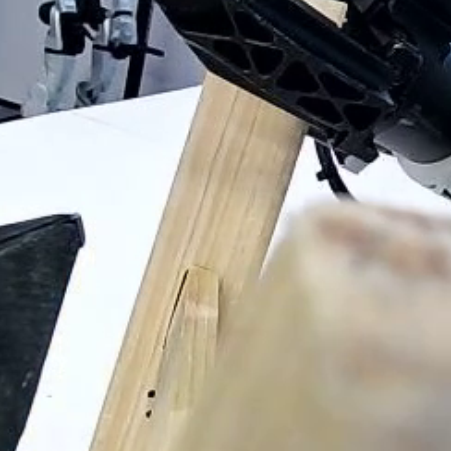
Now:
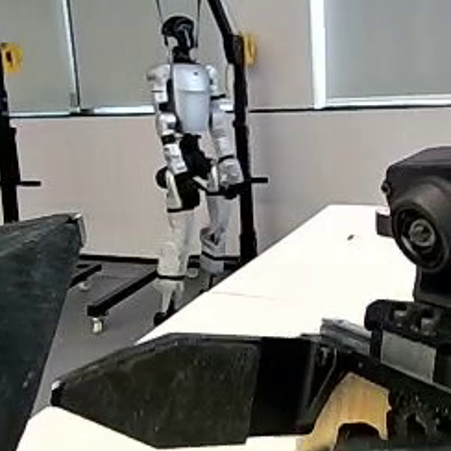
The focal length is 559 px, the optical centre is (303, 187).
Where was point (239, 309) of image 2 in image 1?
[88, 127]
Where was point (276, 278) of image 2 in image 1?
[134, 117]
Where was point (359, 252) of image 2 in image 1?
hidden
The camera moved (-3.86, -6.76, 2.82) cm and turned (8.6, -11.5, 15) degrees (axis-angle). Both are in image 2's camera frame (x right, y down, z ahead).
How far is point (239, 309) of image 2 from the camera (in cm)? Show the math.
Match in image 1: (88, 127)
Lens distortion: small
Corrected for the turn = (88, 127) rotated by (-8.6, 11.5, -15) degrees = (211, 252)
Disparity in y = 252 − 309 = -57 px
Pixels from centre = 252 − 187 = 65 px
Depth = (focal length × move down − pixels from centre × move ahead) ÷ disparity = (559 × (-6.76) − 65 × 2.82) ÷ (-57) = (-3778.84 − 183.3) ÷ (-57) = -3962.14 ÷ (-57) = 69.5 cm
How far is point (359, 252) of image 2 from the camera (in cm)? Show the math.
Match in image 1: hidden, so can't triangulate
Estimated depth ≈ 88.7 cm
